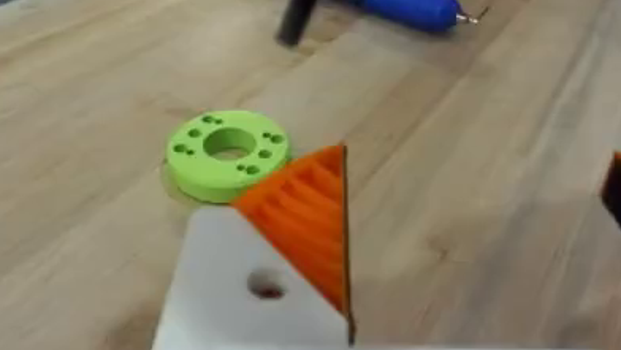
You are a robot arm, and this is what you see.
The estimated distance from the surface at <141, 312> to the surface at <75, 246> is 7.1 centimeters.
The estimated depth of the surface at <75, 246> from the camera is 37.4 centimeters.
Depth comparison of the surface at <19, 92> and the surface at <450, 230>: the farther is the surface at <19, 92>.
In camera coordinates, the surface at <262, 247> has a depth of 16.6 centimeters.
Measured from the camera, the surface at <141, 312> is 33.9 centimeters away.
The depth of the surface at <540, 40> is 61.5 centimeters.
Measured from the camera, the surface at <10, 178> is 41.9 centimeters away.
